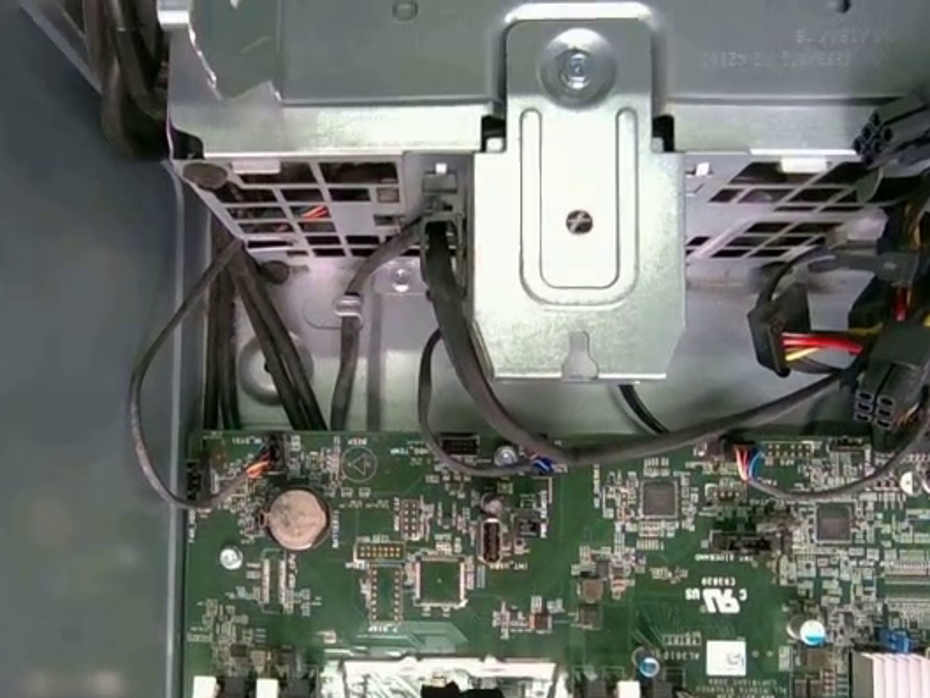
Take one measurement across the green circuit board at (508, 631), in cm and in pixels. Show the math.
Actual size ≈ 22.9 cm
Edges: (184, 617), (857, 648)
Apparent size = √((857 - 184)² + (648 - 617)²) = 674 px
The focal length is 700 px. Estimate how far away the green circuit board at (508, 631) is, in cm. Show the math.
Distance from the camera = focal length × actual size / apparent size = 700 × 22.9 / 674 = 23.8 cm
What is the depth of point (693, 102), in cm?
16.0
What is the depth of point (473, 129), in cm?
16.2
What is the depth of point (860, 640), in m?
0.230
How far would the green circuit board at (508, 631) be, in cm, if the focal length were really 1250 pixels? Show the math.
Distance from the camera = focal length × actual size / apparent size = 1250 × 22.9 / 674 = 42.5 cm
